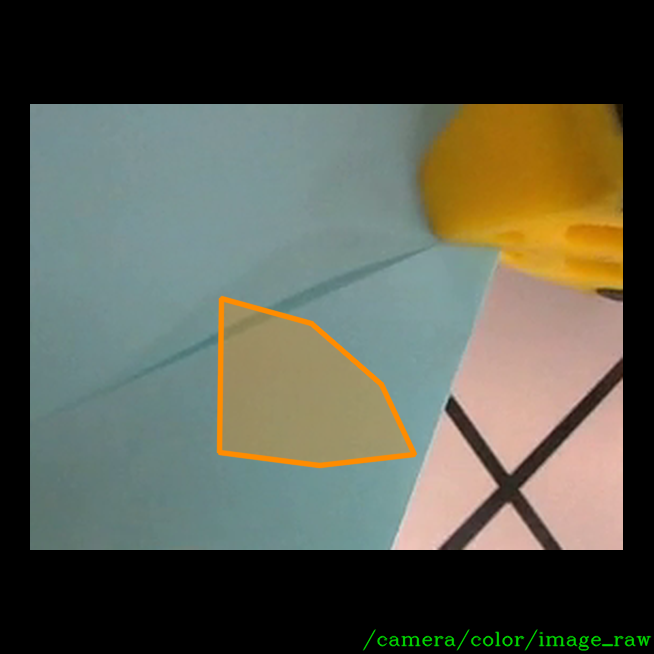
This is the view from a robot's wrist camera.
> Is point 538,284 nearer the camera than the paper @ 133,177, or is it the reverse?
The paper @ 133,177
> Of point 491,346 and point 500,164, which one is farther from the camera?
Point 491,346
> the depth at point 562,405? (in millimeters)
Approx. 199 mm
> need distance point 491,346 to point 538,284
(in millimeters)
Approx. 23 mm
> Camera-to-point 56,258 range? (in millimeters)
Approx. 158 mm
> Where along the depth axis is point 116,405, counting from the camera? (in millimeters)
Approx. 155 mm
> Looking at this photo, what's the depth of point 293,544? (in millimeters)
Approx. 154 mm
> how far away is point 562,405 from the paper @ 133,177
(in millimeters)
Approx. 110 mm
